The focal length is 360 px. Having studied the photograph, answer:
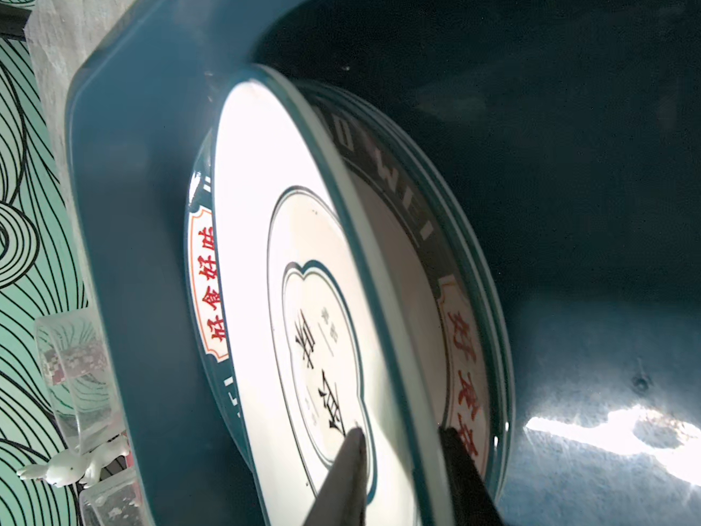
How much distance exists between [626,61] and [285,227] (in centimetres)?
12.0

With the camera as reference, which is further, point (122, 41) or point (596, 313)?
point (122, 41)

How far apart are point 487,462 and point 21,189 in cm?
67.4

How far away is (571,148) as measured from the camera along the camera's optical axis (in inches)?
3.83

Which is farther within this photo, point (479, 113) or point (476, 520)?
point (479, 113)

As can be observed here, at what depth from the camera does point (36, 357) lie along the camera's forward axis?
0.57m

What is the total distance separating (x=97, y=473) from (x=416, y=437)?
56.0 cm

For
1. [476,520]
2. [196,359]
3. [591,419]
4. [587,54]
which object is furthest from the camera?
[196,359]

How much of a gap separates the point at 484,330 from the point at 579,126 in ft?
0.20

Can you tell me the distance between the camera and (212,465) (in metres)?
0.25

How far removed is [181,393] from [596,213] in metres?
0.24

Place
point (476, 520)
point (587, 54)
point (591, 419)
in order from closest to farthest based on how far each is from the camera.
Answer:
1. point (476, 520)
2. point (587, 54)
3. point (591, 419)

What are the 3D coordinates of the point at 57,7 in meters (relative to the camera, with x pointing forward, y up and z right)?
(0.396, 0.243, -0.292)

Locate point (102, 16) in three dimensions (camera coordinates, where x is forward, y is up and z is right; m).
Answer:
(0.326, 0.196, -0.206)

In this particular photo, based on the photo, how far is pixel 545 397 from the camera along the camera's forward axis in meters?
0.12

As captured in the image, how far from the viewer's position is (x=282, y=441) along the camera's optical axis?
19.3 cm

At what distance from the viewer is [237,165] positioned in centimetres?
15.0

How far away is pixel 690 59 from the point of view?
0.07 m

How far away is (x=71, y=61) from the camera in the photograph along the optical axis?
40.2 cm

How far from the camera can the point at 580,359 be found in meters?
0.11

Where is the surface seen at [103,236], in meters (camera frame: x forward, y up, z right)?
(0.214, 0.014, -0.130)

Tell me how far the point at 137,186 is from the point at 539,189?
0.21 m
